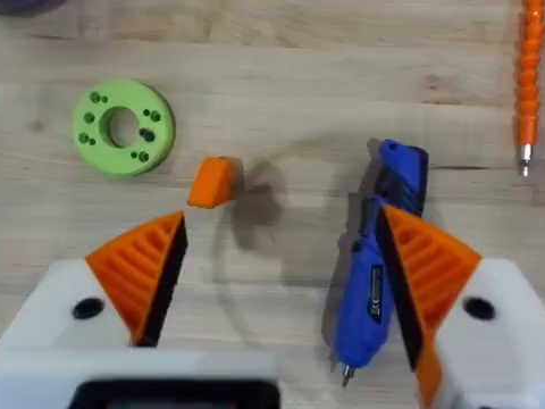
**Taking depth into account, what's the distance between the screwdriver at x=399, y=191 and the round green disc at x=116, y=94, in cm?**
26.5 centimetres.

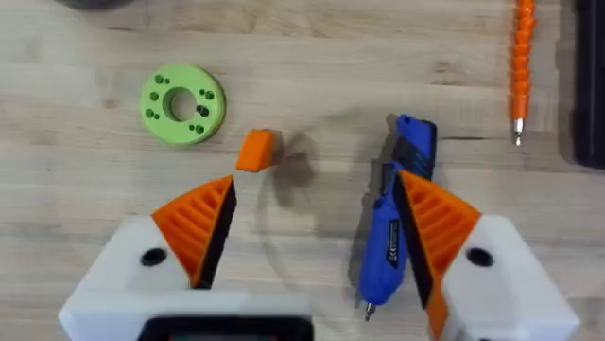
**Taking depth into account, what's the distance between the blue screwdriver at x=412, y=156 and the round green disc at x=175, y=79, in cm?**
26.6 centimetres.

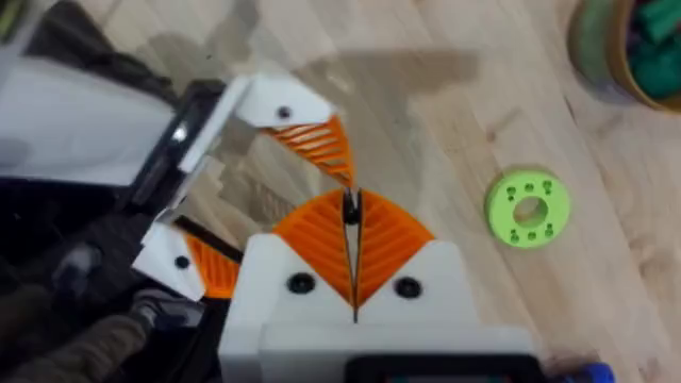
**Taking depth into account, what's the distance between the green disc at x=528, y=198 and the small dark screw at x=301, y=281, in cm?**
37.6 centimetres.

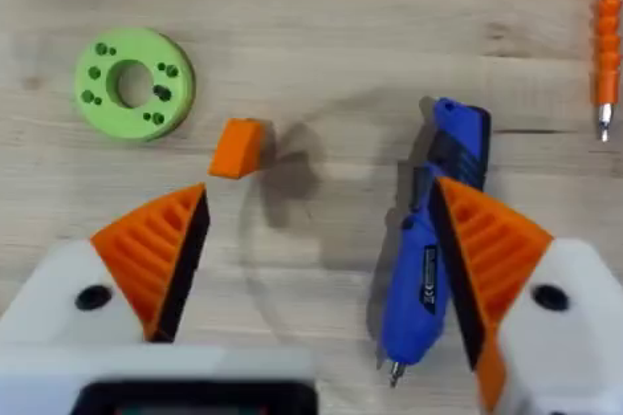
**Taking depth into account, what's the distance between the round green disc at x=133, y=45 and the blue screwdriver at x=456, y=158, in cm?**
26.0 centimetres.

